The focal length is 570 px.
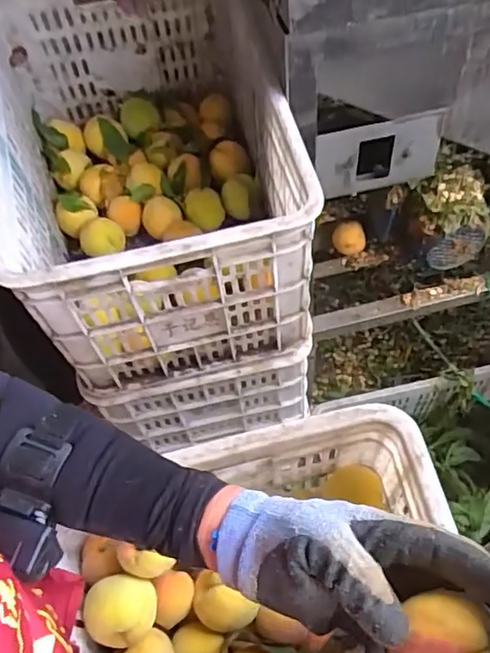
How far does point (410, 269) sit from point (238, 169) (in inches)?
39.29

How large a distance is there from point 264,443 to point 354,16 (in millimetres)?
465

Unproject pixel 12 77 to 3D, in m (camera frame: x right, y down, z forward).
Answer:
(-0.322, -0.337, 0.948)

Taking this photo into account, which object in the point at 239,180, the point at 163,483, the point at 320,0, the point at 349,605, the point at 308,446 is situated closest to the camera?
the point at 349,605

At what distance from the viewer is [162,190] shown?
97.0 cm

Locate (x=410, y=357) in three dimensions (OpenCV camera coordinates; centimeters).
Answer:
(48.8, 10.3, 163.5)

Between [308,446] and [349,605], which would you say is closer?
[349,605]

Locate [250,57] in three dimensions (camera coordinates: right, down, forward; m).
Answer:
(0.016, -0.334, 0.830)

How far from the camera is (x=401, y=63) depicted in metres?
0.749

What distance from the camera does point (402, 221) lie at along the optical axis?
1.193m

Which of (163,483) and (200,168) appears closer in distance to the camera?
(163,483)

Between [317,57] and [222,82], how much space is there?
0.348m

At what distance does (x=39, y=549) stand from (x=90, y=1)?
2.652 feet

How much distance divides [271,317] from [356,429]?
30.2cm

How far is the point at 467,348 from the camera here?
1.608 metres

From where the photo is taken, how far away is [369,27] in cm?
68.5

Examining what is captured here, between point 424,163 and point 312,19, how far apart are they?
34.6cm

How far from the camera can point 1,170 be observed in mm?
745

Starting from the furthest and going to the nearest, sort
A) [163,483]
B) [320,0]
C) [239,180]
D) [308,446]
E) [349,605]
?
[239,180] → [320,0] → [308,446] → [163,483] → [349,605]

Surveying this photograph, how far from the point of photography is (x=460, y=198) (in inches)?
44.00

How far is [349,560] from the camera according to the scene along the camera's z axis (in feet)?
0.908

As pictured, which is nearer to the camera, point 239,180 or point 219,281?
point 219,281

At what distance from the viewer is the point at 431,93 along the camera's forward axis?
0.828 metres
